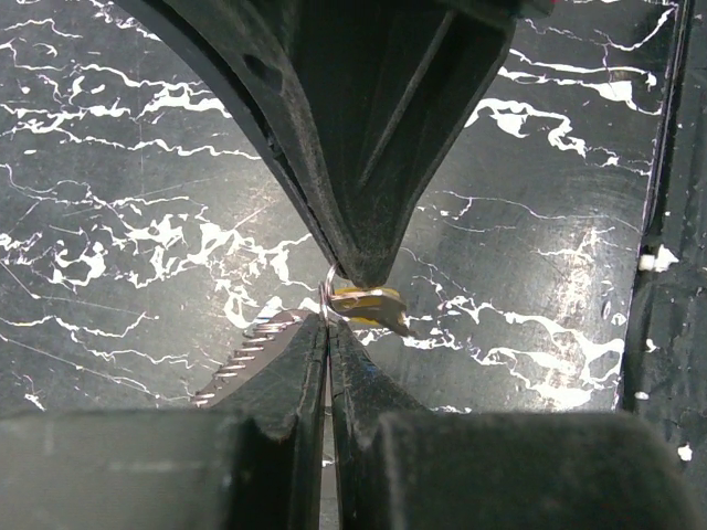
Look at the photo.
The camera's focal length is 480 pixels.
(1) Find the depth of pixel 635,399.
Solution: 23.9 centimeters.
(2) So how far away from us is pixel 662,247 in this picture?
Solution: 25.8 centimeters.
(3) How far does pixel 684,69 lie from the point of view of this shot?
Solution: 28.3 centimeters.
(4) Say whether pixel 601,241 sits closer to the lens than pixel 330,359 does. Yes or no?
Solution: No.
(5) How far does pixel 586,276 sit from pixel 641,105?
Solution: 10.9 centimeters.
